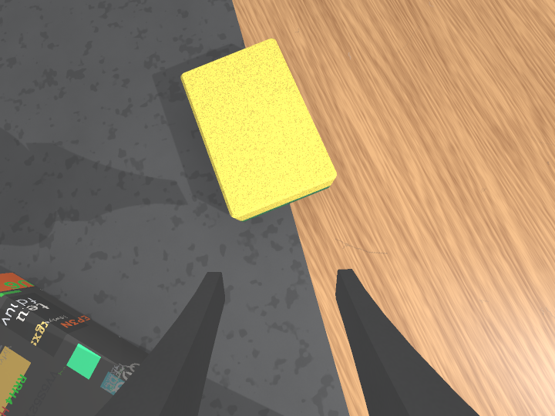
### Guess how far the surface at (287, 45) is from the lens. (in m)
roughly 0.198 m

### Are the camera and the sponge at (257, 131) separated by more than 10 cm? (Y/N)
Y

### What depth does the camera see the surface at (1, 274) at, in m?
roughly 0.173 m

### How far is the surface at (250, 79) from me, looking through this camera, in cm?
roughly 16.3 cm

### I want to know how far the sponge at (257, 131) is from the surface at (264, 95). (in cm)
roughly 2.7 cm

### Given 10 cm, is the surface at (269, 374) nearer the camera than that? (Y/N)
N

